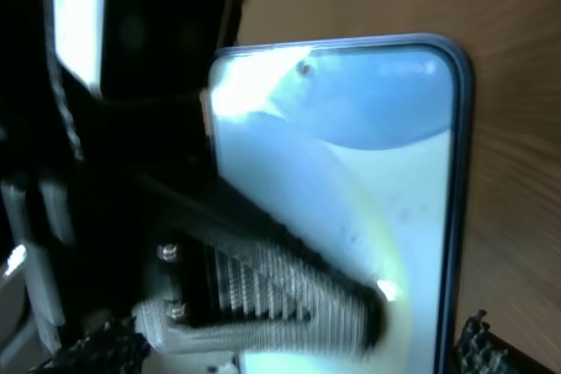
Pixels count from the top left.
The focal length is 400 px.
In the tool frame, the phone @ (338, 125) is offset from the fingertips by 8 mm right, 48 mm up and 17 mm forward.
